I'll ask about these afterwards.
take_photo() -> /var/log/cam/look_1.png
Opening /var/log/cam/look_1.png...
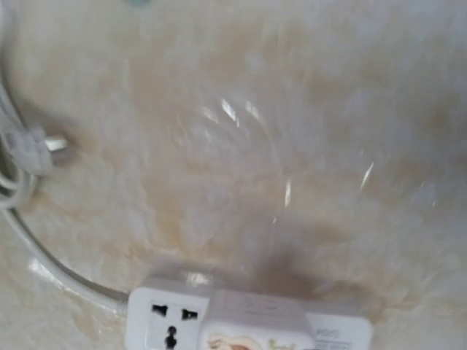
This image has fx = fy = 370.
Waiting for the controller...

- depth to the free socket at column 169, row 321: 22.6 cm
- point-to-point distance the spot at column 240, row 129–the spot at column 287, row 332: 14.3 cm
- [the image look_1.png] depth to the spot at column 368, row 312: 25.0 cm
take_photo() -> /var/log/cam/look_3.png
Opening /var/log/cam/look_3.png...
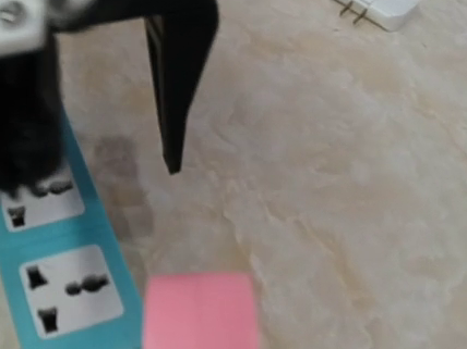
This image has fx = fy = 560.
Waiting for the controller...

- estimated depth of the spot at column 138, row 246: 25.8 cm
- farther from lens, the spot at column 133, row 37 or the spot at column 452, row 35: the spot at column 452, row 35
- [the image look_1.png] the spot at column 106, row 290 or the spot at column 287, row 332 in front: the spot at column 287, row 332
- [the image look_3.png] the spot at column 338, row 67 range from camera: 37.5 cm
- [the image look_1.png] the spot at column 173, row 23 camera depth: 26.3 cm
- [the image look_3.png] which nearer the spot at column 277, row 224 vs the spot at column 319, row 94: the spot at column 277, row 224
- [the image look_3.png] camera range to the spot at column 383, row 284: 27.2 cm
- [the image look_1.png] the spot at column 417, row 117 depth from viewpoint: 25.3 cm
